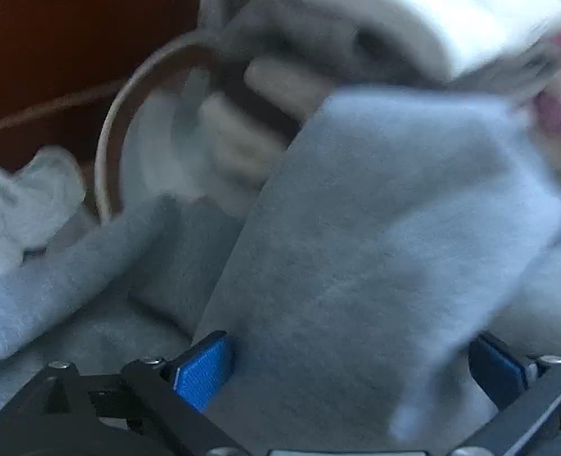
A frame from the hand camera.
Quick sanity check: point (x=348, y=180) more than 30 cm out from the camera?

no

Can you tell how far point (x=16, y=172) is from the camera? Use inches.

16.6 in

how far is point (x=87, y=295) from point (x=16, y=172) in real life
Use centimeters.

27.7 cm

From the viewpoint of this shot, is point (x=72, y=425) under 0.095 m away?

yes

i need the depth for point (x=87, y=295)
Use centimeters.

25.0 cm

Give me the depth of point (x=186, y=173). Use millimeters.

452 mm

